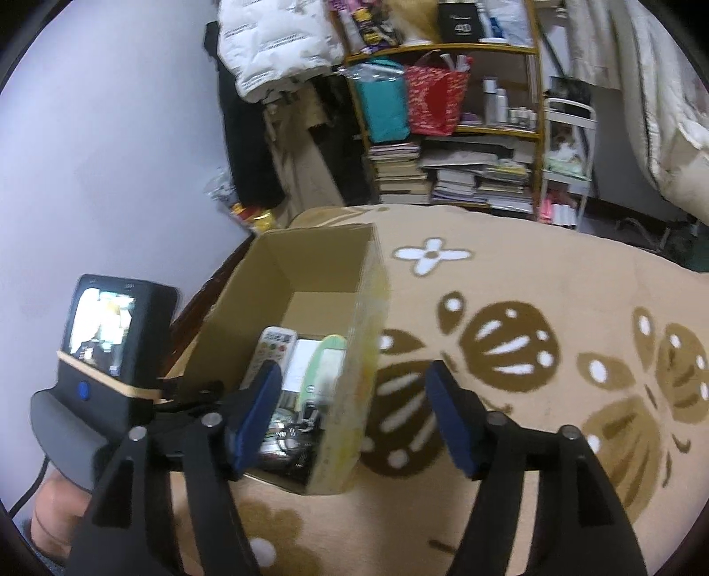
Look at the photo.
shallower of the spot at pixel (x=414, y=397) and the spot at pixel (x=531, y=174): spot at pixel (x=414, y=397)
farther from lens, the spot at pixel (x=291, y=333) or the spot at pixel (x=301, y=447): spot at pixel (x=291, y=333)
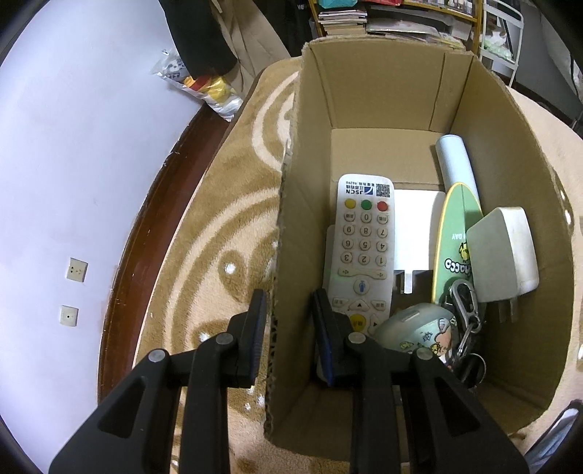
shallower of the spot at pixel (x=445, y=122) and the spot at pixel (x=240, y=341): spot at pixel (x=240, y=341)
farther from lens, the spot at pixel (x=345, y=86) or the spot at pixel (x=374, y=375): spot at pixel (x=345, y=86)
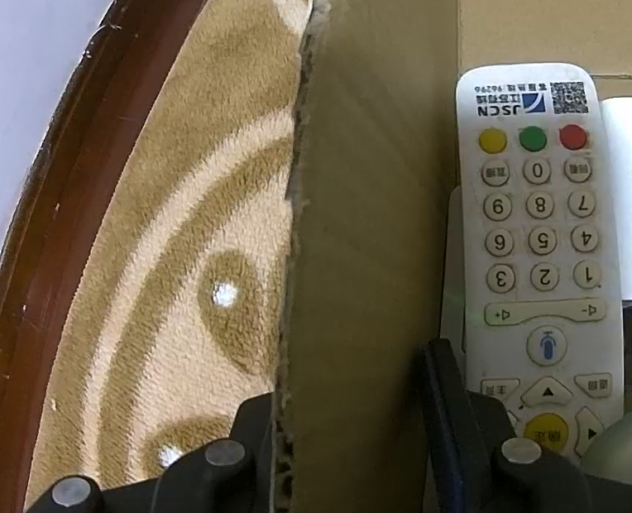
shallower of the spot at pixel (x=270, y=329) and the spot at pixel (x=337, y=440): spot at pixel (x=337, y=440)
farther from lens, the spot at pixel (x=226, y=363) or the spot at pixel (x=389, y=329): spot at pixel (x=226, y=363)
